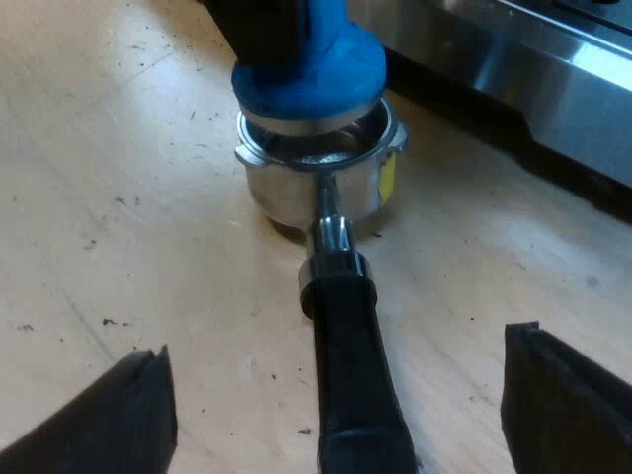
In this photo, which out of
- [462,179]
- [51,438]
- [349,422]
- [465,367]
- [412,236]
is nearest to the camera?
[51,438]

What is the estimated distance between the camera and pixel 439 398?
200 mm

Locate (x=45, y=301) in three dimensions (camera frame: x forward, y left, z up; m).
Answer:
(0.215, 0.099, -0.019)

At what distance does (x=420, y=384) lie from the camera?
0.20m

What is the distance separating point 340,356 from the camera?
179mm

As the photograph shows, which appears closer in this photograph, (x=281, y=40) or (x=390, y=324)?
(x=281, y=40)

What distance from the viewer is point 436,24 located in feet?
0.84

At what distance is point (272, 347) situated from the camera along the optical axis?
0.21 m

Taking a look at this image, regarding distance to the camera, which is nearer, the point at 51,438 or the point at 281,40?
the point at 51,438

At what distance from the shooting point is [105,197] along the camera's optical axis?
0.25m

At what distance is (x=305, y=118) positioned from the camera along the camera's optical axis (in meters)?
0.18

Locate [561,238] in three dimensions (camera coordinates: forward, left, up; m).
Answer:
(0.246, -0.096, 0.004)

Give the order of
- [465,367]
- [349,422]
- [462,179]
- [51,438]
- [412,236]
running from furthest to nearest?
[462,179] → [412,236] → [465,367] → [349,422] → [51,438]

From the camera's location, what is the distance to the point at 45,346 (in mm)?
205

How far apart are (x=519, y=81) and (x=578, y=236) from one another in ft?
0.22

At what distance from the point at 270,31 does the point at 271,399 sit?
11.3 centimetres

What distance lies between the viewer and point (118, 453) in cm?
8.7

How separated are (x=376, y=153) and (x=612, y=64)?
99mm

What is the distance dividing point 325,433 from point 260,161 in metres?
0.10

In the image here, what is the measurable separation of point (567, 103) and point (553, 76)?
0.01m

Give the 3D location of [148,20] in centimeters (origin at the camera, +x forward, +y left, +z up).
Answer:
(32.6, 9.5, 12.2)

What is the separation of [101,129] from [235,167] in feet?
0.21

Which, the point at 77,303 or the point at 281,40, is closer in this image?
the point at 281,40
